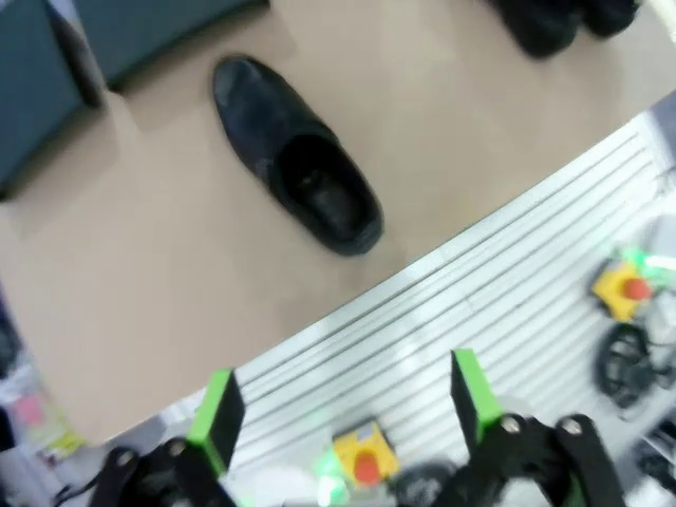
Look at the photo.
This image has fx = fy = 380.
| camera depth of point (558,66) | 418 mm |
| distance camera to point (606,105) | 421 mm |
| range delta point (436,320) minus point (492,120) | 145 mm |
